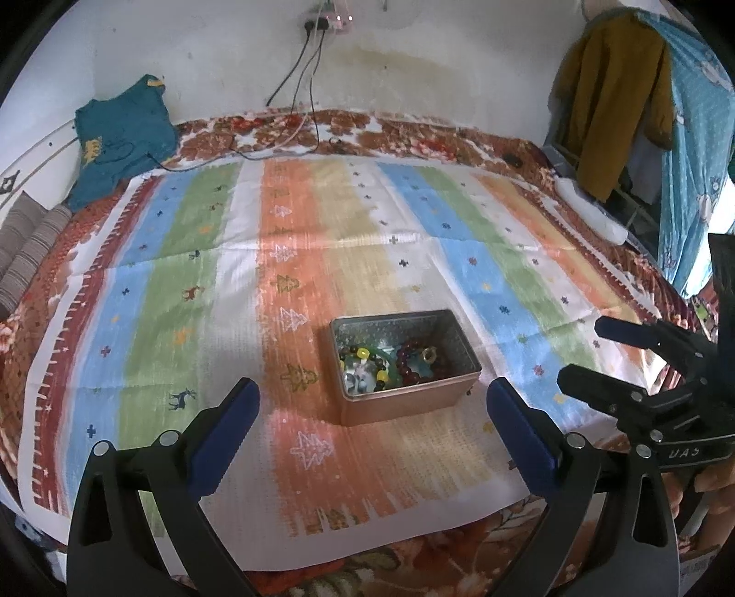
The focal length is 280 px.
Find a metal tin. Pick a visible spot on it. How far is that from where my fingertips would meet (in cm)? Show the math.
Where the fingertips would meet: at (372, 376), depth ≈ 13.1 cm
Metal tin: at (440, 328), depth ≈ 33.0 cm
Ahead = object depth - fingertip depth = 33.0 - 13.1 = 19.9 cm
Right of the fingertips ≈ 8.1 cm
Down from the fingertips ≈ -0.4 cm
Total distance = √(ahead² + right² + down²) = √(19.9² + 8.1² + (-0.4)²) = 21.5 cm
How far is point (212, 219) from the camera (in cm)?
45.9
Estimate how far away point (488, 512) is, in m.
0.182
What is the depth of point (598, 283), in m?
0.571
